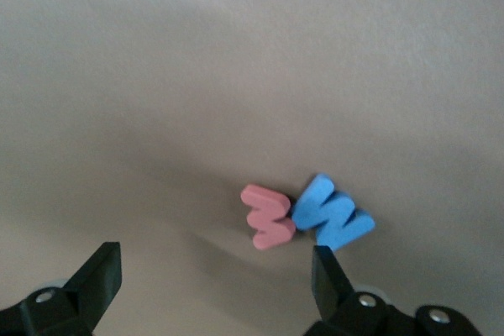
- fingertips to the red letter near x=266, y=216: 34 mm.
